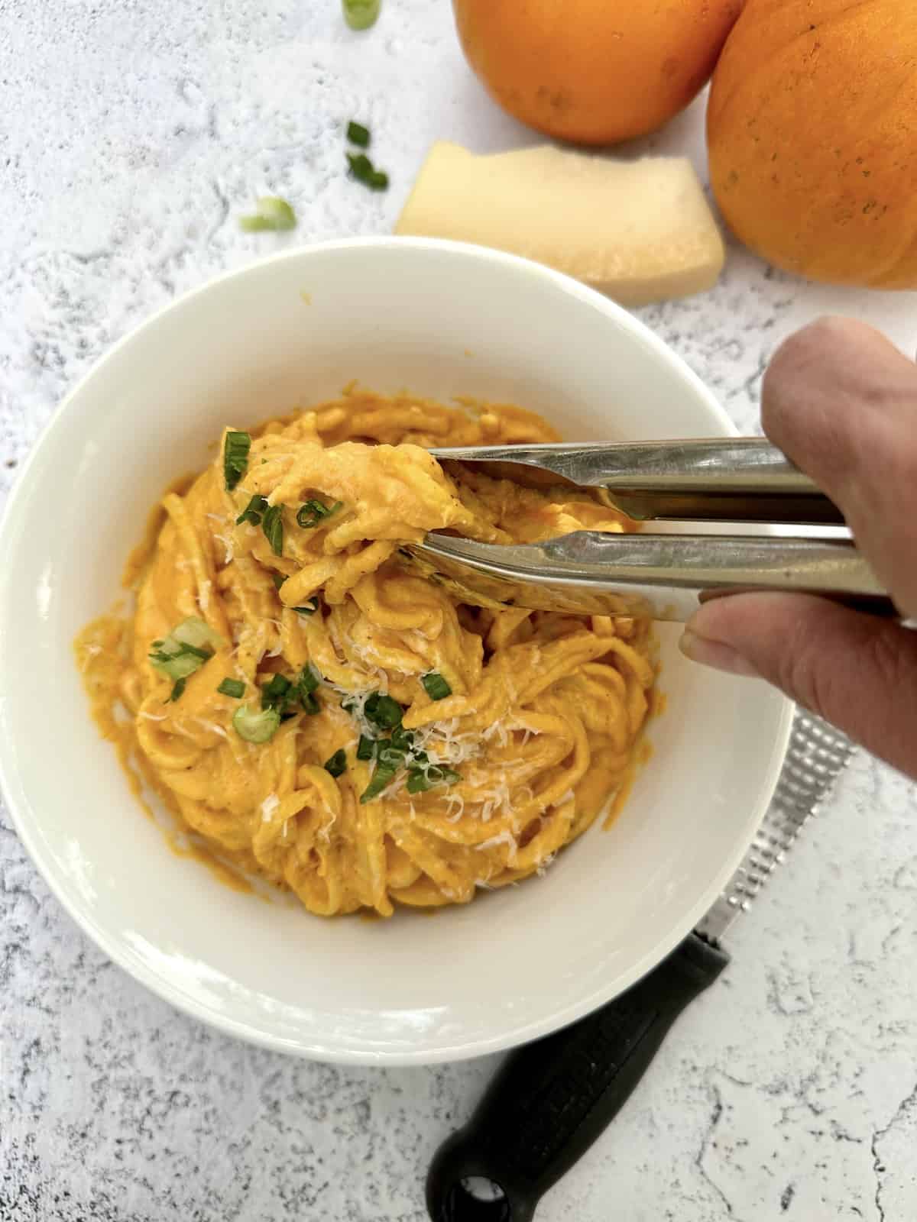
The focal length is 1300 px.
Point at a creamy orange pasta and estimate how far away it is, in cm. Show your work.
Location: (364, 666)
Edges: (154, 535), (604, 803)
Size in pixels = √((604 - 154)² + (803 - 535)²) = 524 px
Real size ≈ 13.8 cm
Distance = focal length · real size / size in pixels = 1300 · 13.8 / 524 = 34.2 cm
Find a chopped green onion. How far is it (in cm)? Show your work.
Location: (185, 649)
Edges: (156, 670), (213, 629)
Size in pixels = √((213 - 156)² + (670 - 629)²) = 70 px
Real size ≈ 1.8 cm
Distance = focal length · real size / size in pixels = 1300 · 1.8 / 70 = 33.4 cm
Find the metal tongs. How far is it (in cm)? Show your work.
Location: (659, 555)
Edges: (409, 547), (843, 533)
Size in pixels = √((843 - 409)² + (547 - 533)²) = 434 px
Real size ≈ 9.2 cm
Distance = focal length · real size / size in pixels = 1300 · 9.2 / 434 = 27.6 cm
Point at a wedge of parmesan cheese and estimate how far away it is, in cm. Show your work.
Location: (576, 215)
Edges: (415, 183), (723, 247)
Size in pixels = √((723 - 415)² + (247 - 183)²) = 315 px
Real size ≈ 9.6 cm
Distance = focal length · real size / size in pixels = 1300 · 9.6 / 315 = 39.6 cm
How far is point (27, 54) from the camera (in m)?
0.430
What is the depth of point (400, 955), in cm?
34.0
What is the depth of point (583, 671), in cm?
34.7
